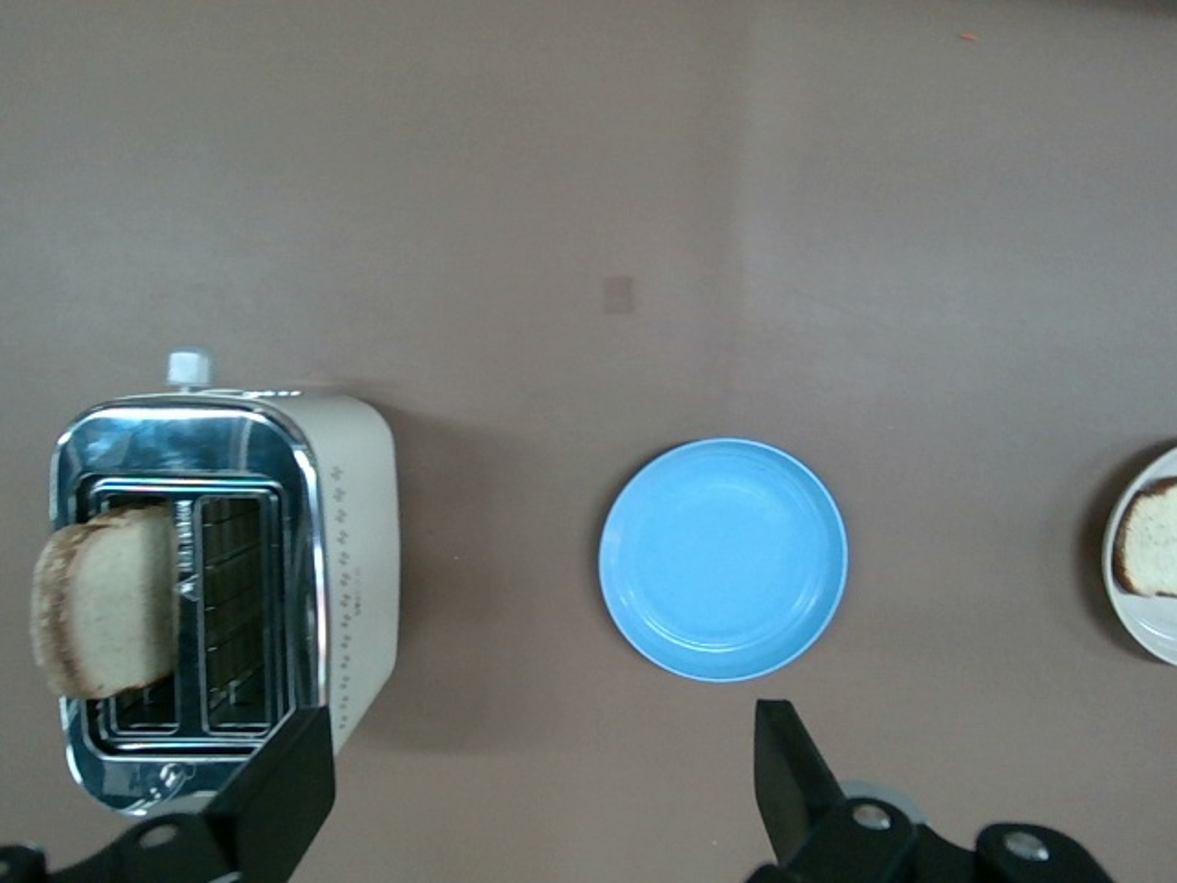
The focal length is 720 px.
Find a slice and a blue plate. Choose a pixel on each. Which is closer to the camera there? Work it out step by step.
Slice: at (103, 578), depth ≈ 37.3 cm
Blue plate: at (725, 560), depth ≈ 58.3 cm
Comparison: 37.3 < 58.3
Closer to the camera: slice
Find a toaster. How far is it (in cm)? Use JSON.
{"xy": [276, 479], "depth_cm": 39.4}
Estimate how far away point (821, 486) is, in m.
0.561
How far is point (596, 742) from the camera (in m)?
0.601
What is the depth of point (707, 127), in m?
0.555
